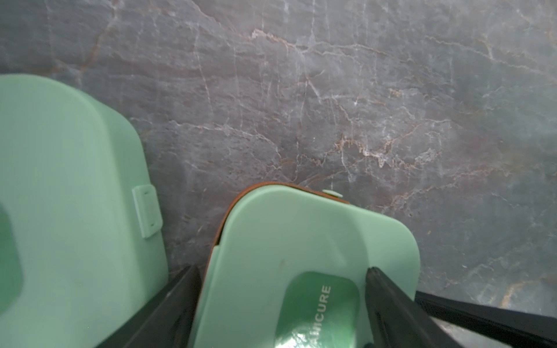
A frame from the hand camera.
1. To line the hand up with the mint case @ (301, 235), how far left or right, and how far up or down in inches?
right: 0.4; up: 0.9
